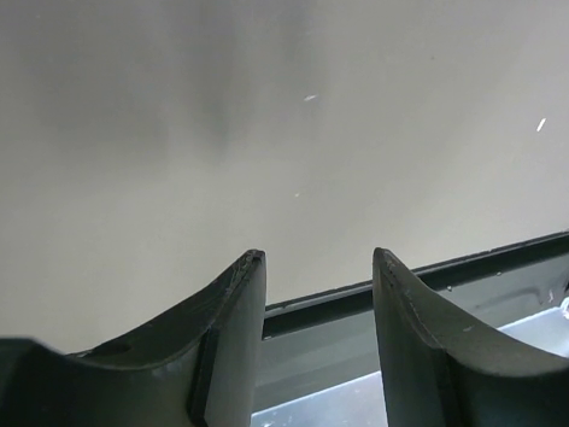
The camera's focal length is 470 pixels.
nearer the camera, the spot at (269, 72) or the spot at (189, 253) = spot at (269, 72)
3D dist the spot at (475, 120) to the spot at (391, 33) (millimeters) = 77
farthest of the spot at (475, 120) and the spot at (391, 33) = spot at (475, 120)
